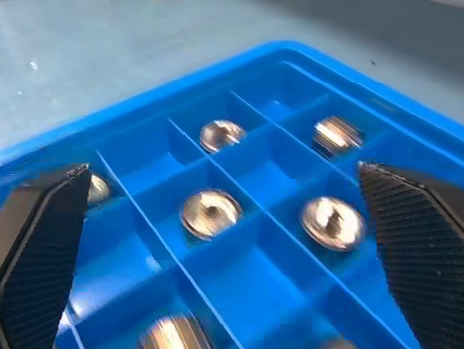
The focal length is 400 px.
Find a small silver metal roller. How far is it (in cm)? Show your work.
Location: (176, 346)
Edges: (140, 343), (210, 343)
Apparent span = 210 - 140 = 70 px
True span ~ 3.1 cm
Distance from the camera = focal length * true span / apparent span = 400 * 3.1 / 70 = 17.7 cm
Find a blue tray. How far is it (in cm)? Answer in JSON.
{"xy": [269, 296], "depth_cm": 21.5}
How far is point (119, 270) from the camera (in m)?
0.229
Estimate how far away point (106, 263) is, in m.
0.232
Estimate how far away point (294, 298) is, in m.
0.212
